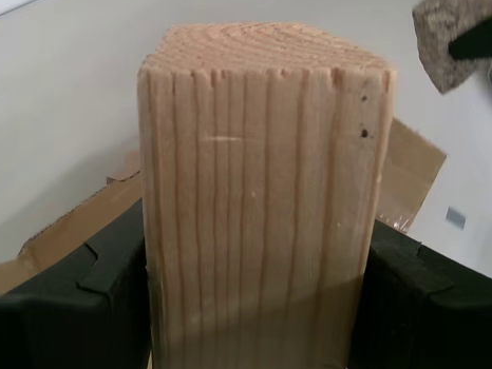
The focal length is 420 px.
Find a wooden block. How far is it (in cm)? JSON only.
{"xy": [265, 117], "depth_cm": 5.7}
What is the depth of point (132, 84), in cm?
52.3
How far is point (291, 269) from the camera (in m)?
0.07
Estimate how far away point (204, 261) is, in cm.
6.5
